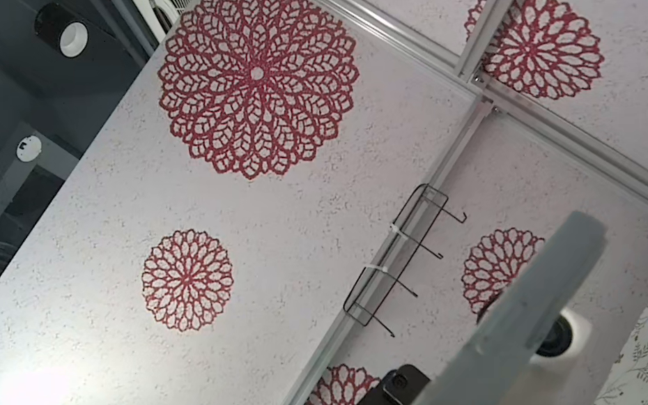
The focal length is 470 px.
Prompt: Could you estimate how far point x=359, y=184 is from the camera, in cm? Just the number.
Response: 84.4

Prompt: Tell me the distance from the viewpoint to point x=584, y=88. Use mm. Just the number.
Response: 751

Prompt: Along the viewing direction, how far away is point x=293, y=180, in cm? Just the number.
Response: 85.1

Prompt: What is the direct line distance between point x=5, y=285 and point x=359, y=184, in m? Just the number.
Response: 0.676

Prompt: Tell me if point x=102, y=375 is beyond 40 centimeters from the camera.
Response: yes

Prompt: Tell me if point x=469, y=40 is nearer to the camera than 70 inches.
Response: yes

